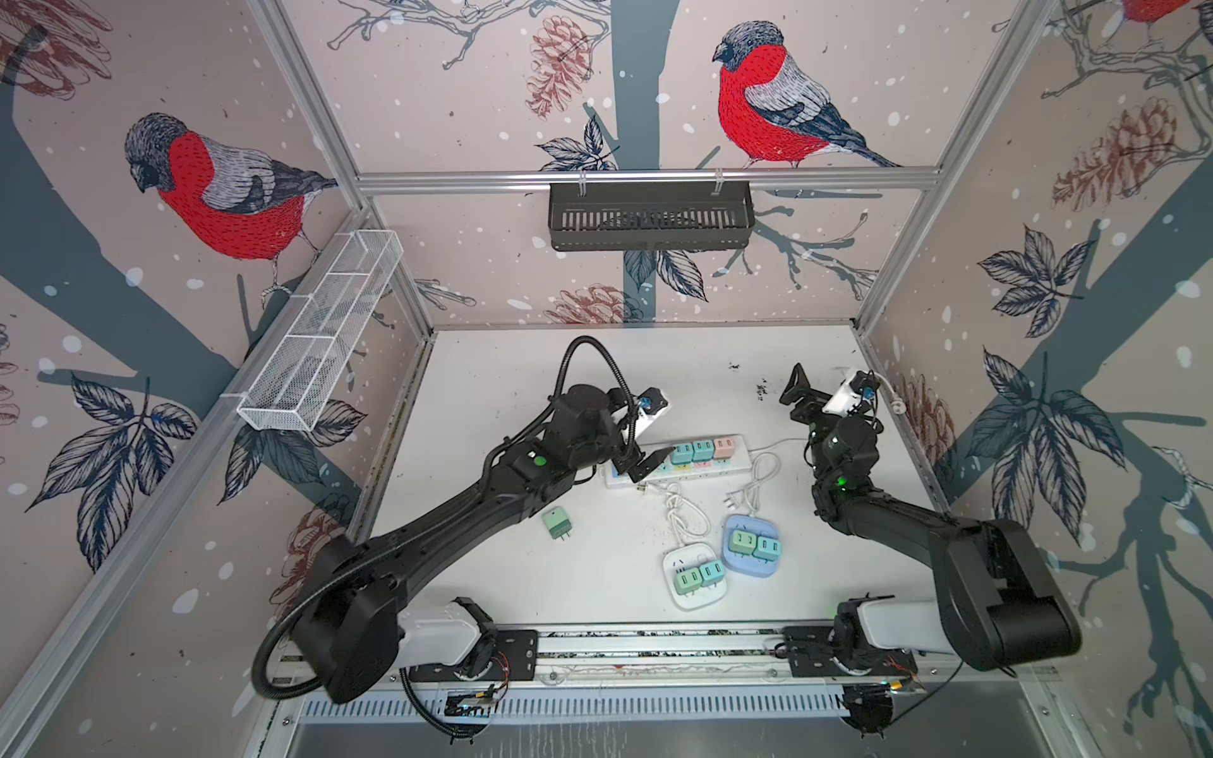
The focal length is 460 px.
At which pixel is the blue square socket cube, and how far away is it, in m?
(734, 564), 0.820 m
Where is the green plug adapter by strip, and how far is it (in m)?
(741, 541), 0.797 m
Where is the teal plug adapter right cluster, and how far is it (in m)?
(712, 573), 0.763 m
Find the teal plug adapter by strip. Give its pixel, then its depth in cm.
(769, 549), 78.7 cm
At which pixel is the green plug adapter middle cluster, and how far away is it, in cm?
(687, 581), 75.5 cm
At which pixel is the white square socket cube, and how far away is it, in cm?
(695, 575), 75.9 cm
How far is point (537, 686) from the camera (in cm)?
72.7
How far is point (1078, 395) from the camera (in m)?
0.65
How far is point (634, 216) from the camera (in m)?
1.08
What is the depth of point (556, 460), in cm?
60.1
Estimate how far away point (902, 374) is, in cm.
110.8
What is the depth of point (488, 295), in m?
1.21
